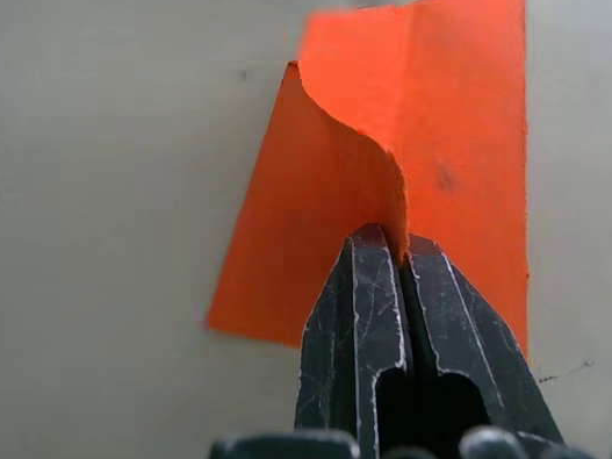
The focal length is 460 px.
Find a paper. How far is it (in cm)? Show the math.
Location: (397, 127)
Edges: (258, 158), (524, 158)
Apparent size = 524 - 258 = 266 px
Real size ≈ 7.5 cm
Depth = focal length · real size / apparent size = 460 · 7.5 / 266 = 13.0 cm
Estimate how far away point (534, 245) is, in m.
0.117
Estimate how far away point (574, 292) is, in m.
0.112
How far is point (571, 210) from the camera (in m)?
0.123
